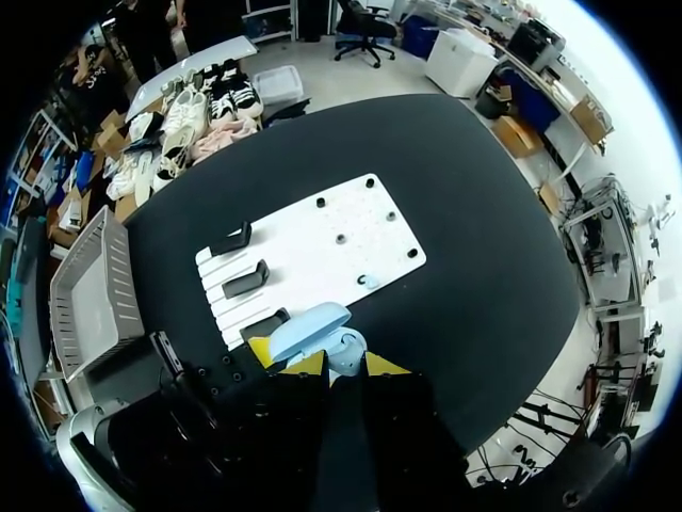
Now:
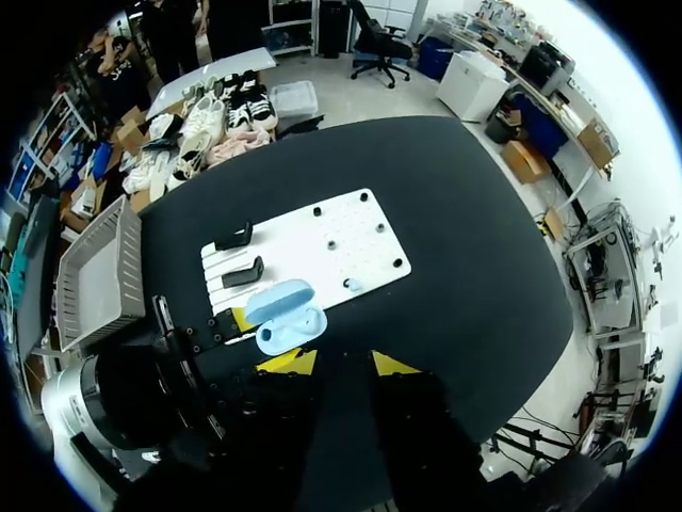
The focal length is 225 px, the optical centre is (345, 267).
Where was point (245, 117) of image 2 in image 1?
[229, 107]
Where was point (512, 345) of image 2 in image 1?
[525, 328]
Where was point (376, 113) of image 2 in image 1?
[363, 93]
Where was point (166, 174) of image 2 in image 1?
[150, 175]
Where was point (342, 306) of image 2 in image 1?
[358, 305]
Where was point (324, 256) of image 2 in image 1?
[333, 252]
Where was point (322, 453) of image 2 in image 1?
[348, 456]
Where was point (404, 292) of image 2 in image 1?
[420, 284]
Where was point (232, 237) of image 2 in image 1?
[229, 239]
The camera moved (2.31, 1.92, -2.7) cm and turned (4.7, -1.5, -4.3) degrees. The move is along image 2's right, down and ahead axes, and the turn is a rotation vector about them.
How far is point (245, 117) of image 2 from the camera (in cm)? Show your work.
Same point in image 1: (229, 107)
Lens distortion: too large to triangulate
Estimated depth ≈ 66.2 cm
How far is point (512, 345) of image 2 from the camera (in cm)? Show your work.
Same point in image 1: (525, 328)
Lens distortion: too large to triangulate
Estimated depth ≈ 31.4 cm
